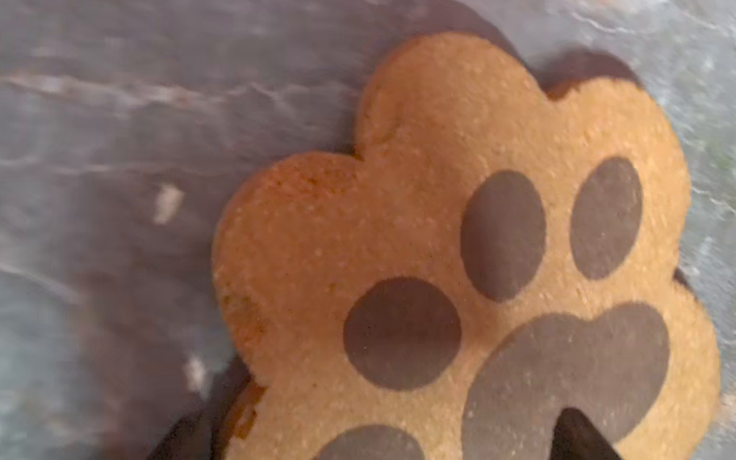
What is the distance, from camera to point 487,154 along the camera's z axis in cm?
10.4

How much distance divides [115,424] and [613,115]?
0.109 metres

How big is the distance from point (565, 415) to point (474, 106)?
0.052 m

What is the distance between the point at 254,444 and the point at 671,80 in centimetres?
11.5

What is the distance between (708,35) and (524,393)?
9.0cm

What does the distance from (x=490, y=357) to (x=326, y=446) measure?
0.115ft

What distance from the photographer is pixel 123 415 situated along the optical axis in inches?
3.95

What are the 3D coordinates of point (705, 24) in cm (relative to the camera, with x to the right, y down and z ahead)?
(8.2, -4.6, 12.3)

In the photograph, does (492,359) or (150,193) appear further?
(492,359)

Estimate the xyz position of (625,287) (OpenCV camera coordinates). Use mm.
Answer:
(57, 11, 122)

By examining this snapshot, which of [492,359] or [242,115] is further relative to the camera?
[492,359]

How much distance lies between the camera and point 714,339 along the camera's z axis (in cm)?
13.9

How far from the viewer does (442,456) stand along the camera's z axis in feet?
0.380

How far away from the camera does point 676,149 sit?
0.120 m

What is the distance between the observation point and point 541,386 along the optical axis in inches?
4.72

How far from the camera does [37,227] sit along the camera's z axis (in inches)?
3.48

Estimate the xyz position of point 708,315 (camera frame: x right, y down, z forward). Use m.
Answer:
(0.089, 0.020, 0.145)

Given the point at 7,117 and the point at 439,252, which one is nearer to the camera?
the point at 7,117

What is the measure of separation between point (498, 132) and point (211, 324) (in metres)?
0.062

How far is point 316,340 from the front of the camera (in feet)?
0.332

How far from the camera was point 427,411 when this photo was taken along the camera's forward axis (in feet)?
0.368
